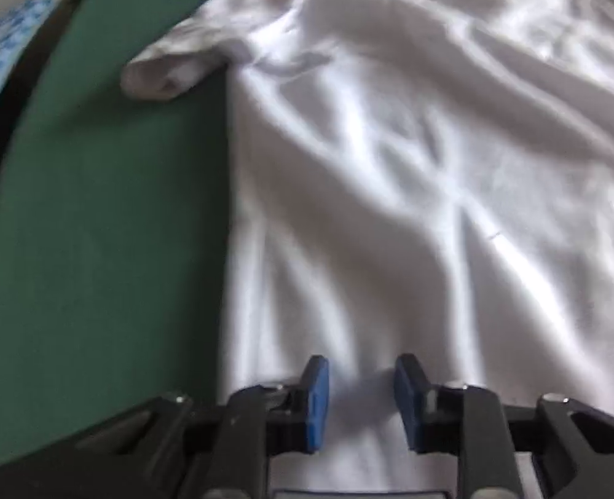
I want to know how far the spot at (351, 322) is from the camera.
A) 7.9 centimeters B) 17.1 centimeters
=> B
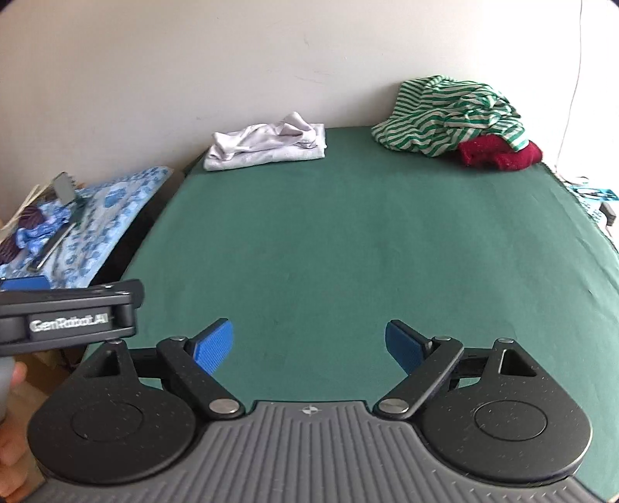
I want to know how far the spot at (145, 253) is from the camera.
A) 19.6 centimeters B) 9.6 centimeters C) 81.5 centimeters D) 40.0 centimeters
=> D
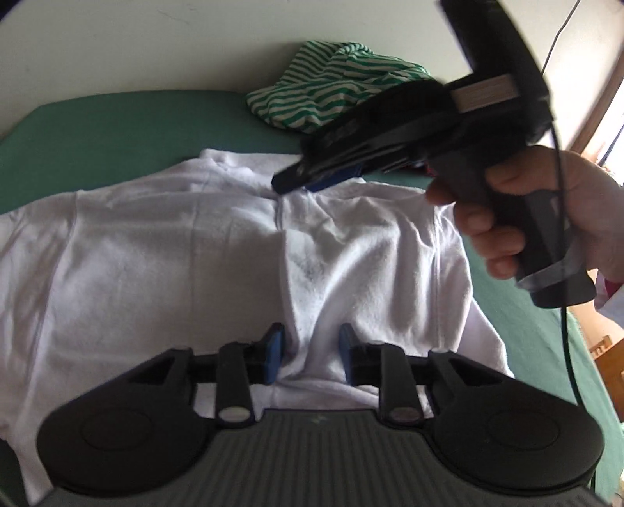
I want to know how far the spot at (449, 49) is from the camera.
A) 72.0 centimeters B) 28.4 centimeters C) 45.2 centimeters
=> C
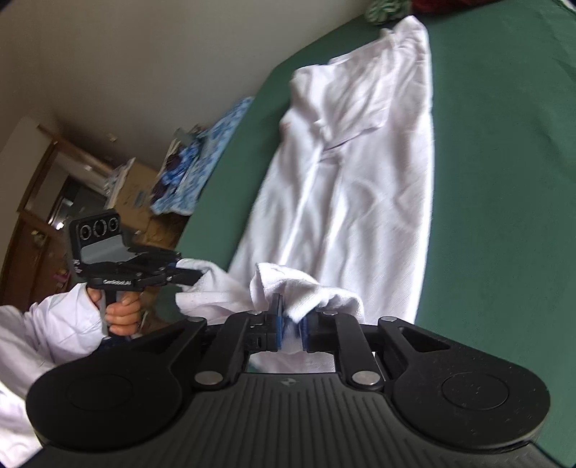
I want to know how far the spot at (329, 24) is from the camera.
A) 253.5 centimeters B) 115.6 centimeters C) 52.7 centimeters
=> C
